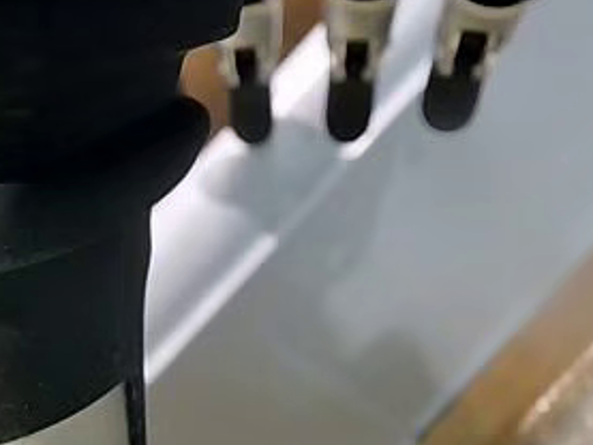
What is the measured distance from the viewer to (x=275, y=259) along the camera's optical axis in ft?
0.577

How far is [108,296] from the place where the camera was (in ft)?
0.221

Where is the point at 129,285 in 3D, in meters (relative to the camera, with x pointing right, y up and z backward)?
(-0.018, -0.007, -0.071)

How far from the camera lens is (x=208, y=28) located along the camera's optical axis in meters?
0.061

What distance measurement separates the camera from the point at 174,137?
0.064m

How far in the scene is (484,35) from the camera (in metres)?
0.132

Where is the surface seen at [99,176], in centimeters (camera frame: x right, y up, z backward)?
(-1.8, 0.4, -5.8)

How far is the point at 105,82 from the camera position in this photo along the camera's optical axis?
0.054m

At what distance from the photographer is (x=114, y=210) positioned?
0.196ft

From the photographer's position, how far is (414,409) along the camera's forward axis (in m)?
0.395

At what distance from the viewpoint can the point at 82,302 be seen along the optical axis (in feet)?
0.213

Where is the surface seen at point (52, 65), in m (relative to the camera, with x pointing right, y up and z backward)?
(-0.019, 0.012, -0.049)
